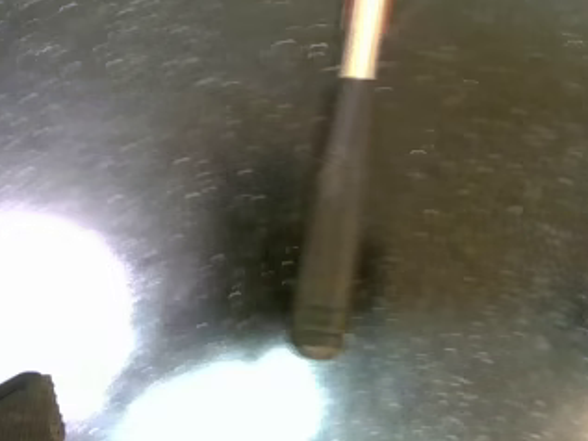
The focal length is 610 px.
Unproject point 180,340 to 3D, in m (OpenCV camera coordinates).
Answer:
(-0.033, 0.035, 0.185)

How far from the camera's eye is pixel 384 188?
18.6cm

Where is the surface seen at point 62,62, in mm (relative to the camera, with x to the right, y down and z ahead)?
(-66, -46, 179)

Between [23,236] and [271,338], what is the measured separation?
78 mm

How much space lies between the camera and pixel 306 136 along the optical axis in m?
0.184

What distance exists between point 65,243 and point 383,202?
0.094 metres

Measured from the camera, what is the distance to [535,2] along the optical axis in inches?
7.35

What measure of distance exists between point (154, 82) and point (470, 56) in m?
0.097

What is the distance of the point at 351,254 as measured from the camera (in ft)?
0.613

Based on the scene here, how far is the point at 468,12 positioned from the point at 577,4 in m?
0.038

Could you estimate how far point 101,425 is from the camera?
0.184m

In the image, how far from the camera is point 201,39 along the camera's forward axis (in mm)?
181

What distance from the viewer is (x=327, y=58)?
0.601 ft

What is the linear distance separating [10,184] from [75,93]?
1.25 inches

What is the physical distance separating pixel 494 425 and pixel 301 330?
0.229 feet

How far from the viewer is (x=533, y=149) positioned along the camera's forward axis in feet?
0.620

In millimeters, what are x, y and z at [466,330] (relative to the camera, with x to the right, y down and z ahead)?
(55, 35, 190)

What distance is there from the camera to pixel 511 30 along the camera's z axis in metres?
0.186
